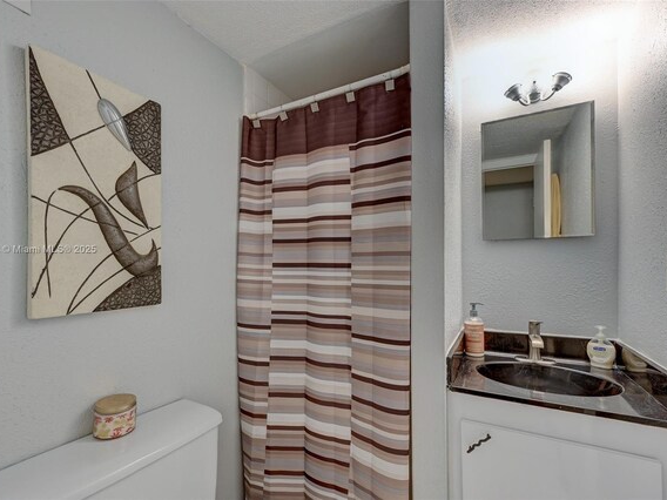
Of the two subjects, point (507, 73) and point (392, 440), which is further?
point (507, 73)

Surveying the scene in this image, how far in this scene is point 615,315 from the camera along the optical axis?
1.37 metres

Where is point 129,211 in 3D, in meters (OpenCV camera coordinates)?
(-0.67, -0.12, 1.04)

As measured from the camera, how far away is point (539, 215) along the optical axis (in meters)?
1.46

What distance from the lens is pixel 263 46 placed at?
4.68 feet

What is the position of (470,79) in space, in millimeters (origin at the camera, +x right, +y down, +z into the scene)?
(650, -817, 1574)

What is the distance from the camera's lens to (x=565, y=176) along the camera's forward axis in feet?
4.72

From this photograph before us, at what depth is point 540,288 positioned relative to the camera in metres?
1.47

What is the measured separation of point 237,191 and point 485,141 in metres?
1.19

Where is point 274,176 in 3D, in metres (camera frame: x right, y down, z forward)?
(-0.27, -0.33, 1.46)

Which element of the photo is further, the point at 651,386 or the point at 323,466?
the point at 323,466

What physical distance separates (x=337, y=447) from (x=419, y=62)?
1.46 meters

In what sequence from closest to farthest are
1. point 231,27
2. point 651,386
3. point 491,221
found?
1. point 651,386
2. point 231,27
3. point 491,221

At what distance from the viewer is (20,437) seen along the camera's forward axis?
0.81 m

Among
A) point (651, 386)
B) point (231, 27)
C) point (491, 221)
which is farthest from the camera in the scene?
point (491, 221)

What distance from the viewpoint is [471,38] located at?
4.42 ft

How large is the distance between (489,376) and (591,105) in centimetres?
120

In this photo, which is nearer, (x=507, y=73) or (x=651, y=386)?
(x=651, y=386)

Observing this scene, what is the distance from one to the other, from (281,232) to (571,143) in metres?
1.31

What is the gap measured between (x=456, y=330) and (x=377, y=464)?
23.2 inches

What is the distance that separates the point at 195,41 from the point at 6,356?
127cm

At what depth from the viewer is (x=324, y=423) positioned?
1319 millimetres

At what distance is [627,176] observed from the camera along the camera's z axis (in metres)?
1.27
